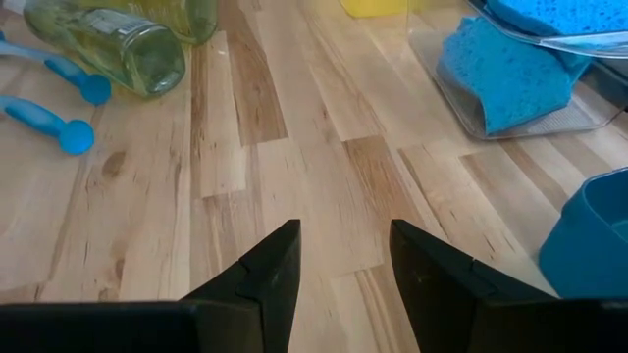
1. Find the distance between the point at column 291, row 102 and the camera.
32 cm or so.
2. The point at column 138, row 73 — depth?
Depth: 30 cm.
3. depth from camera for the point at column 565, row 90
Maybe 25 cm.
4. How far away from the viewer does the point at column 136, row 34 sit?
29 cm from the camera.
5. Give an estimate of the distance between the point at column 291, row 102 and the point at column 400, row 126.
About 11 cm apart.
6. How far apart are the point at column 472, row 145 and the point at column 252, row 152 in real space, point to point?
I'd say 20 cm.
